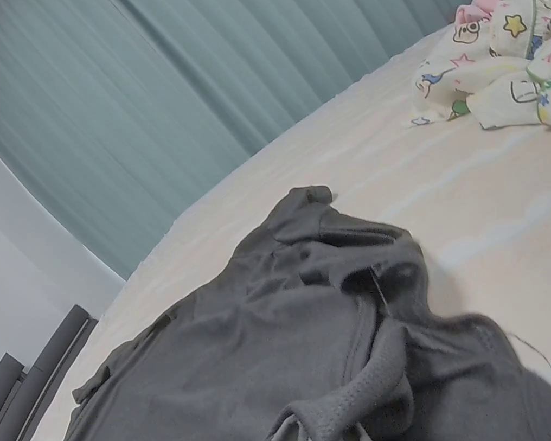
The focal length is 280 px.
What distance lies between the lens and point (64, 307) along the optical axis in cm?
200.2

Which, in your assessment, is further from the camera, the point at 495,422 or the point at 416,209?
the point at 416,209

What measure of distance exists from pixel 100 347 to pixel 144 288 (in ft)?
0.61

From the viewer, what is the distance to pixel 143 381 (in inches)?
10.55

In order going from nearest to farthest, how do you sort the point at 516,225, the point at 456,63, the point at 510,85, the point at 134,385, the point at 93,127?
the point at 516,225
the point at 510,85
the point at 456,63
the point at 134,385
the point at 93,127

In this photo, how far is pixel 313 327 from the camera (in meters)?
0.16

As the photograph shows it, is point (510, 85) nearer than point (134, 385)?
Yes

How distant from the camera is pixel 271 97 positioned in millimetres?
1482

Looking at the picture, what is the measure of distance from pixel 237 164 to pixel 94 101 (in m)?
1.04

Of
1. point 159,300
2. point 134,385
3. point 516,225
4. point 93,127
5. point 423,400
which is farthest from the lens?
point 93,127

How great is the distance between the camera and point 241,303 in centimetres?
22.4

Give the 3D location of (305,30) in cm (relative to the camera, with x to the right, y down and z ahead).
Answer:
(12.3, -94.3, 127.8)

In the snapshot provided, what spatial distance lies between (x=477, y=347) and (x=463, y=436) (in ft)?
0.12

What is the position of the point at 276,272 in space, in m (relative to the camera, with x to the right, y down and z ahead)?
(0.000, 0.045, 0.241)

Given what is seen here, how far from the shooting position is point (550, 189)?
0.380 feet

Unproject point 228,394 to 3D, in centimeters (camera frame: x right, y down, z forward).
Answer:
(-3.3, 11.0, 16.0)

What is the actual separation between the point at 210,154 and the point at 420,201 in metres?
1.64

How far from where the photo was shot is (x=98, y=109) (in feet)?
5.44

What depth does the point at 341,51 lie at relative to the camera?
51.20 inches

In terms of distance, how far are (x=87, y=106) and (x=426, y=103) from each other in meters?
2.06

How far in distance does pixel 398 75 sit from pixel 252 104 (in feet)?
3.34

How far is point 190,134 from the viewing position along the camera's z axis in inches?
65.32

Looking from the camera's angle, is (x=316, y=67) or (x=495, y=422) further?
(x=316, y=67)
